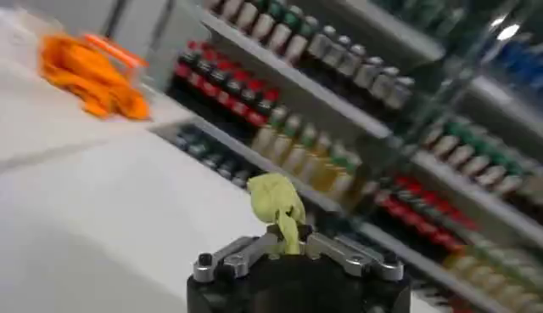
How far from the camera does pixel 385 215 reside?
3.866 ft

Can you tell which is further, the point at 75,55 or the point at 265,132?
the point at 265,132

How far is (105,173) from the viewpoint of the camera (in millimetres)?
427

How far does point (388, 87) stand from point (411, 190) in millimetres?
434

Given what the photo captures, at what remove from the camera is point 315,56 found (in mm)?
1086

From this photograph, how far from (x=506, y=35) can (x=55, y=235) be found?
4.235 feet

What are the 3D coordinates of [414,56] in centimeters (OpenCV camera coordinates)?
(59.0, -42.8, 115.3)

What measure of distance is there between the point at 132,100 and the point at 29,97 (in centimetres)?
21.4

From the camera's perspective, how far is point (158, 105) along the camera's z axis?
0.813 metres

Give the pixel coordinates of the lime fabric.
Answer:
[276, 205]

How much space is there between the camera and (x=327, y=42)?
1071 millimetres

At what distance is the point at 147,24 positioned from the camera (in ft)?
5.439

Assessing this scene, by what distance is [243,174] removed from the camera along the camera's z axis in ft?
4.220

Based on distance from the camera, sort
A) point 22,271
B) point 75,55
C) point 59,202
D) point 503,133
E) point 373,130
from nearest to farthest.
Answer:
point 22,271 → point 59,202 → point 75,55 → point 373,130 → point 503,133

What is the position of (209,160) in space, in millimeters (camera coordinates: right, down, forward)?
(-272, 1, 1225)

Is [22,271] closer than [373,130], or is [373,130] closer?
[22,271]

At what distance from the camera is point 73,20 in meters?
1.702

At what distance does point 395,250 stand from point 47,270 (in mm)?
1196
